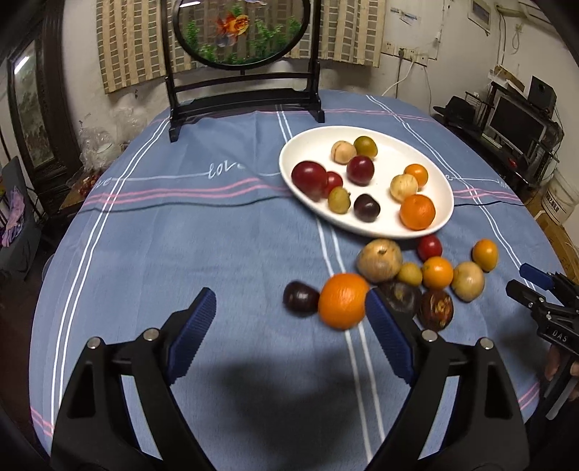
Along the camera's viewing axis, point (240, 357) is 15 cm out.
From the viewpoint of this photo, point (150, 141) is 39 cm away.
Of point (254, 418) and point (258, 147), the one farther from the camera is point (258, 147).
From the viewpoint of this photo, point (236, 133) is 40 cm away.
Out of point (162, 223) and point (399, 120), closest to the camera is point (162, 223).
The distance from point (150, 141) to point (399, 120) is 60 cm.
